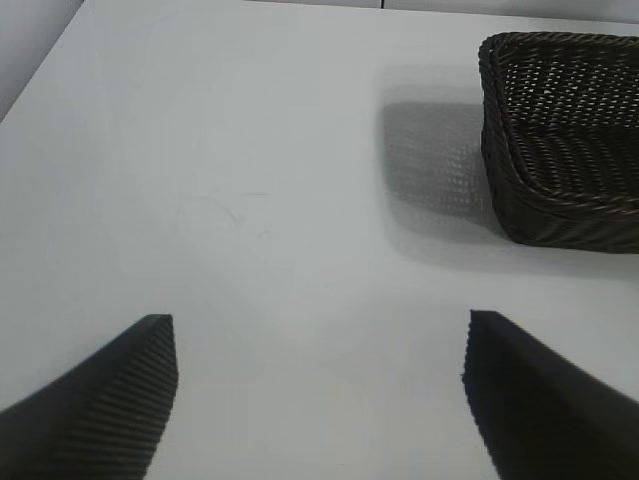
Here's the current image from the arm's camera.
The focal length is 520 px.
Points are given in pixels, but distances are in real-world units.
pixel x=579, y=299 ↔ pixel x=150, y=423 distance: 379 millimeters
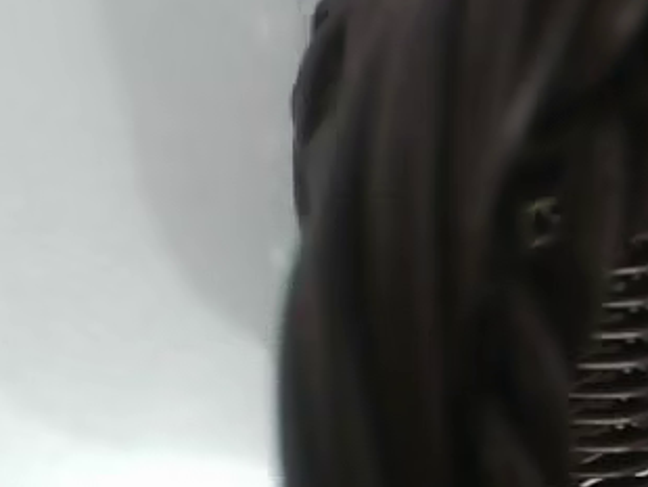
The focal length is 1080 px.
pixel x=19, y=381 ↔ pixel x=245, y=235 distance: 49 millimeters
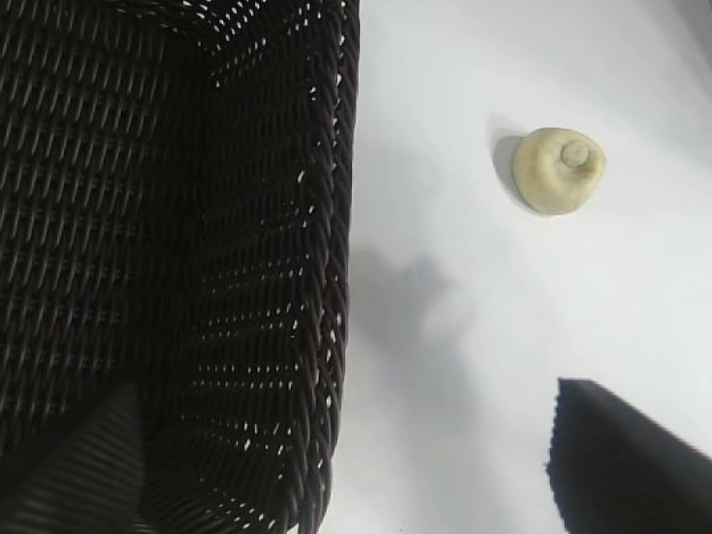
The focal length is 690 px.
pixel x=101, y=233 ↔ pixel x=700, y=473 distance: 321 millimeters
